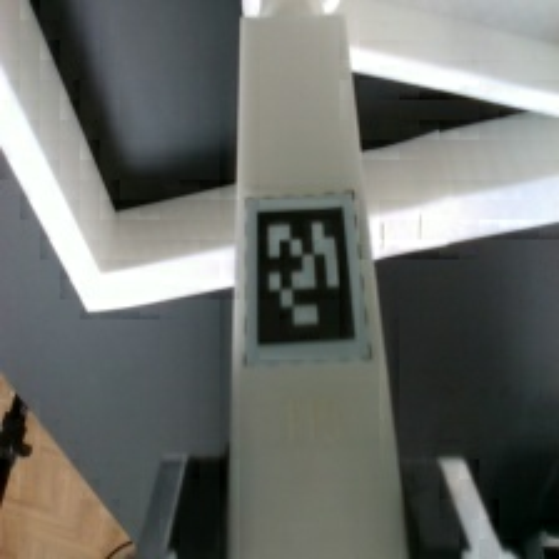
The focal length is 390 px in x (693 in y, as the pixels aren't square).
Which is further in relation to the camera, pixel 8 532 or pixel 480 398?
pixel 8 532

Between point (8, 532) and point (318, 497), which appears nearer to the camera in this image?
point (318, 497)

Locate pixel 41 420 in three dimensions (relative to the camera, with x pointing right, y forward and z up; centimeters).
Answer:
(-23.8, 38.9, -8.1)

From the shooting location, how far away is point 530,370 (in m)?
0.329

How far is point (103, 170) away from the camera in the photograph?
0.247 metres

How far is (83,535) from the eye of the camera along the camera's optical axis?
2.724 metres

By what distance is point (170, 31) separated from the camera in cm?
20.4

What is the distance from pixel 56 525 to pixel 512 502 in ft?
9.760

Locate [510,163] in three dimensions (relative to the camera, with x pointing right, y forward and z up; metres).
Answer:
(0.119, 0.208, 0.033)

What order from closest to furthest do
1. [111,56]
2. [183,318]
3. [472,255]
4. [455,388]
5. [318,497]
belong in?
[318,497], [111,56], [472,255], [183,318], [455,388]

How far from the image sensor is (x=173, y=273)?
0.239 meters

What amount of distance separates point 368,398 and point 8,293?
31.9 cm

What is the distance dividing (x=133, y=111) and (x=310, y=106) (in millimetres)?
158

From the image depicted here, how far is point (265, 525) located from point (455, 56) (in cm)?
15.9

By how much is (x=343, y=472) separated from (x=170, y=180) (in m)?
0.201

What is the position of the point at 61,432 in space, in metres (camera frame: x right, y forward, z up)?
(-0.224, 0.398, -0.090)

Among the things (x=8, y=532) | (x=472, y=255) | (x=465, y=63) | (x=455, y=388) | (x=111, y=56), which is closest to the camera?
(x=465, y=63)

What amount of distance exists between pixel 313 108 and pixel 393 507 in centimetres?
5.8

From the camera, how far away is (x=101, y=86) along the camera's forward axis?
220mm

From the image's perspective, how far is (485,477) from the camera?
41.2 centimetres

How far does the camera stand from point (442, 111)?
22.1 cm

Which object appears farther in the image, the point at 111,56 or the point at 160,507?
the point at 111,56

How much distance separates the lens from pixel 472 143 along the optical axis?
0.218 m
